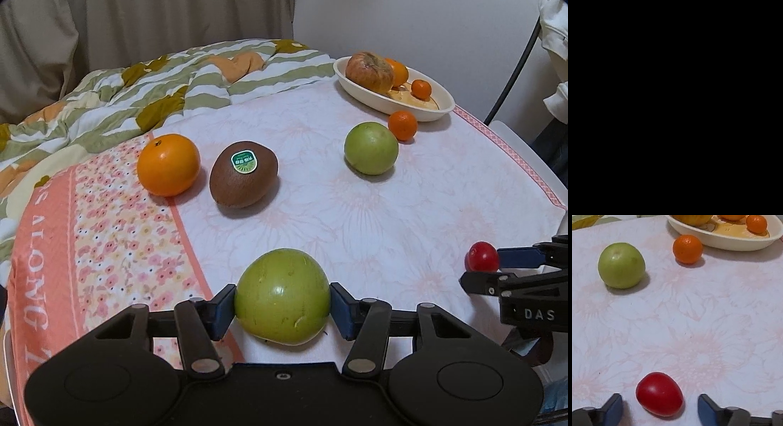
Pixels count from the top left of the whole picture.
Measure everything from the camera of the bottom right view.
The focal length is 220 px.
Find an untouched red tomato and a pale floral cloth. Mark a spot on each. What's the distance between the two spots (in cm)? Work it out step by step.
Untouched red tomato: pixel (659, 394), depth ≈ 13.6 cm
Pale floral cloth: pixel (714, 330), depth ≈ 20.6 cm
Gap across the image ≈ 7.0 cm
Depth gap = 20.6 − 13.6 = 7.0 cm
Total distance = √(gap across the image² + depth gap²) = √(7.0² + 7.0²) = 9.9 cm
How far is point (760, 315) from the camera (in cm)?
21.5
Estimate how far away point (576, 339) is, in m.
0.20
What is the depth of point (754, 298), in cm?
22.8
